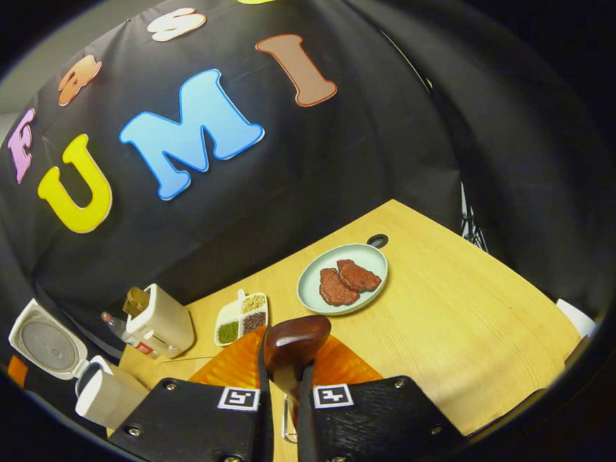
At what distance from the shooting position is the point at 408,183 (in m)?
0.650

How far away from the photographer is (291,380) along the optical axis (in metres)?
0.093

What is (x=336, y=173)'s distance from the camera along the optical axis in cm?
61.8

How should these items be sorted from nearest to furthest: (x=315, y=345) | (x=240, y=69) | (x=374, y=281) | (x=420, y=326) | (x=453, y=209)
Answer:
(x=315, y=345)
(x=420, y=326)
(x=374, y=281)
(x=240, y=69)
(x=453, y=209)

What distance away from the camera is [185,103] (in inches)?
17.50

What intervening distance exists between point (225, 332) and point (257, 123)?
600 millimetres

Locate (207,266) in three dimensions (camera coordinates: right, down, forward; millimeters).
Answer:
(-300, 121, 622)

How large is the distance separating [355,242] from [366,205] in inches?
7.49

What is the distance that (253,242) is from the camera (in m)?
0.631

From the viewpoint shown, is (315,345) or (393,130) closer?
(315,345)

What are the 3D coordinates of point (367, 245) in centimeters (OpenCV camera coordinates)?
(12.5, 3.3, 46.4)

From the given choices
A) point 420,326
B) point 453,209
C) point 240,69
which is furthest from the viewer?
point 453,209

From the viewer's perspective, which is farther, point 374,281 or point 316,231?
point 316,231

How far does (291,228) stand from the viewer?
643mm

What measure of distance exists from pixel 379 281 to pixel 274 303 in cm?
25.0

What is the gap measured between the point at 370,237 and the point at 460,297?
0.936 ft

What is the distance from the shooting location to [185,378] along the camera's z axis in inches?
14.38

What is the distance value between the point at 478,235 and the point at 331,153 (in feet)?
2.123

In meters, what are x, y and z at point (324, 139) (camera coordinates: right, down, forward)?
(0.050, -0.284, 0.573)

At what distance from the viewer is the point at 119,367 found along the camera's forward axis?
454 millimetres

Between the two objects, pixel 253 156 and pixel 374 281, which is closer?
pixel 374 281

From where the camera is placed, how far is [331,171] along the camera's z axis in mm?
611

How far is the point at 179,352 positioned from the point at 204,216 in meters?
0.431
